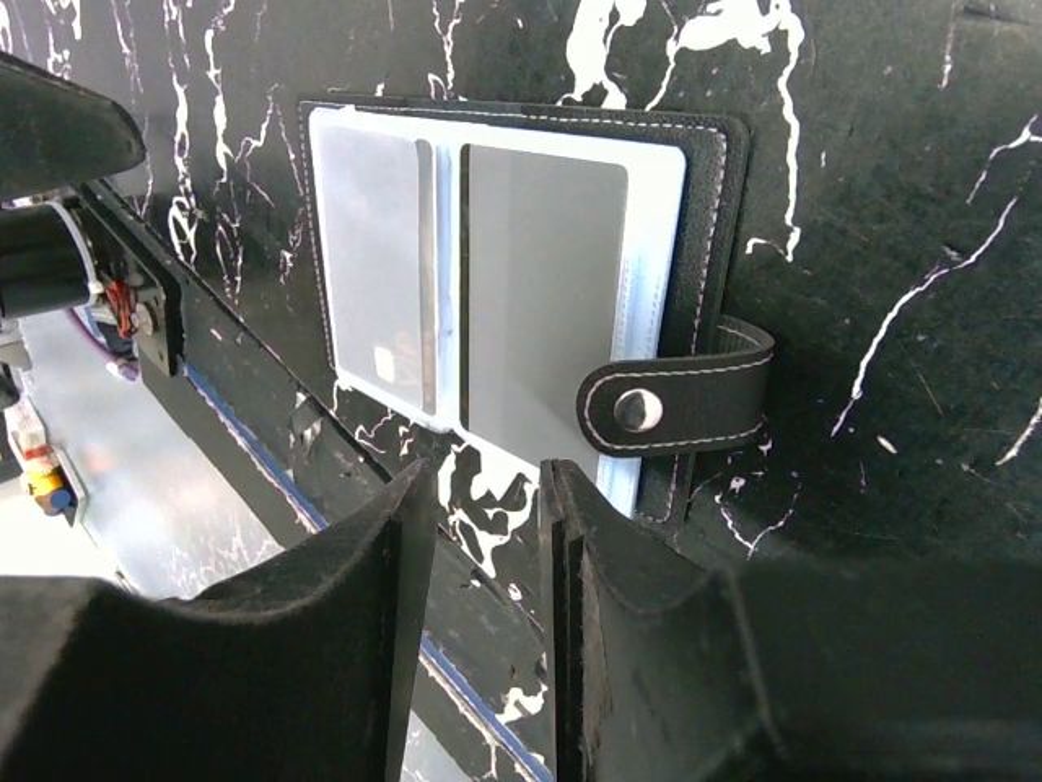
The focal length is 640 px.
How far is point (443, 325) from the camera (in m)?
0.192
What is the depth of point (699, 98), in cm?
13.2
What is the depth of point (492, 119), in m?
0.166
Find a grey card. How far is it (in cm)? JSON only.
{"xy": [544, 219], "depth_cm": 15.6}
